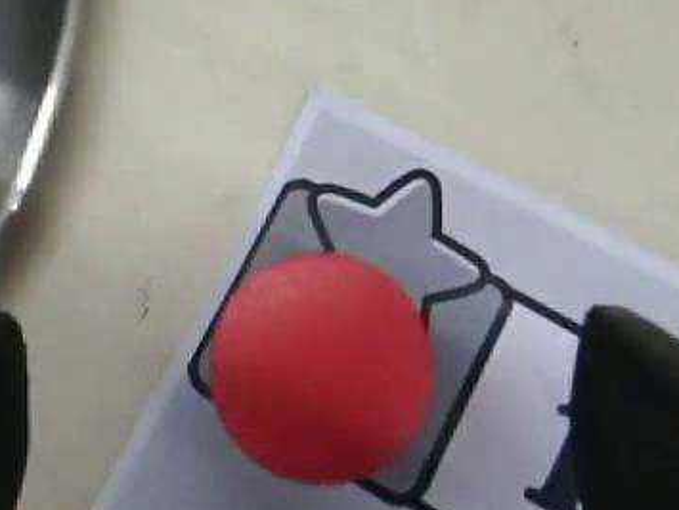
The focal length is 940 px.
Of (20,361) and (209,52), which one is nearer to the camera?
(20,361)

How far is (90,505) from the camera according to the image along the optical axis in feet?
0.643

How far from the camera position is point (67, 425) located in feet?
0.649

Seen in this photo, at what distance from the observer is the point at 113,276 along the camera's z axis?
20.1 cm

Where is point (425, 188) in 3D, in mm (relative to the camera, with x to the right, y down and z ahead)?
(18, -14, 202)

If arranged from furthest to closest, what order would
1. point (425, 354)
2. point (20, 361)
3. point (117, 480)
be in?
point (117, 480)
point (425, 354)
point (20, 361)

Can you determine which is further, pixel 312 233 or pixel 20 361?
pixel 312 233

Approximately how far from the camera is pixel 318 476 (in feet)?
0.469

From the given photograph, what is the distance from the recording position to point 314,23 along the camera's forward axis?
206mm

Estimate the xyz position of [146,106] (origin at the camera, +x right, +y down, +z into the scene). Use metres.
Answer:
(-0.043, -0.033, 0.204)

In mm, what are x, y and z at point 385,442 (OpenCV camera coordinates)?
(7, 27, 144)

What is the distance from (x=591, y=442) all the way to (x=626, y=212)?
0.092 meters

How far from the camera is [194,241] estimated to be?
0.660 feet

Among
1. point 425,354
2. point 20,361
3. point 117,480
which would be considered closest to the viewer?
point 20,361

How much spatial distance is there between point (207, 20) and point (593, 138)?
0.088m

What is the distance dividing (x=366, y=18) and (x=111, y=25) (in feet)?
0.188

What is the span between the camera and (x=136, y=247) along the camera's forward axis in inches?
7.92

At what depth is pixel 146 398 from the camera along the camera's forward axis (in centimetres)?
19.8

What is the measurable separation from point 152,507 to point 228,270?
0.164 feet

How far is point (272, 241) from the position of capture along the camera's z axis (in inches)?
7.92

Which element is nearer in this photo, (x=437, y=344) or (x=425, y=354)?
(x=425, y=354)

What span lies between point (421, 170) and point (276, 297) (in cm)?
6.7
